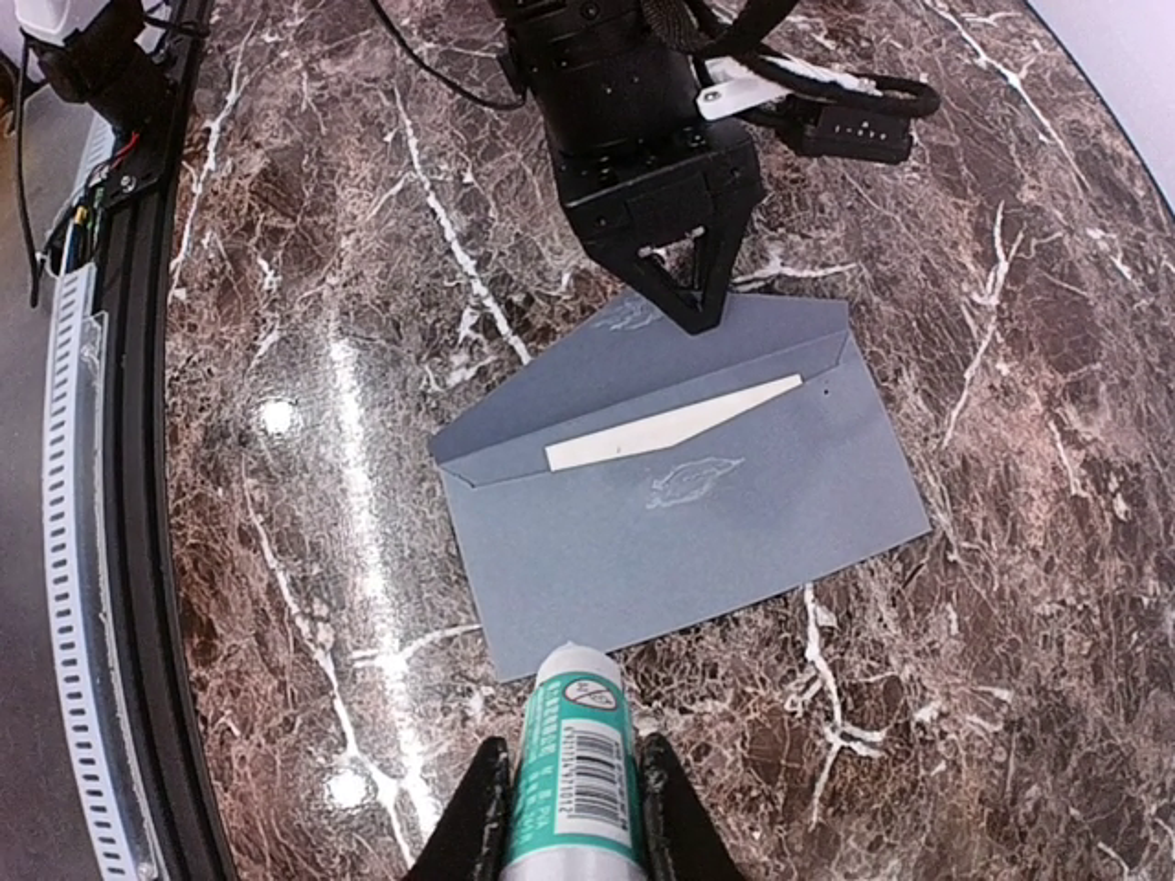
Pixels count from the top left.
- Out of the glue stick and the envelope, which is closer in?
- The glue stick.
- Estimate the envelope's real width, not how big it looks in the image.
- 14.7 cm.
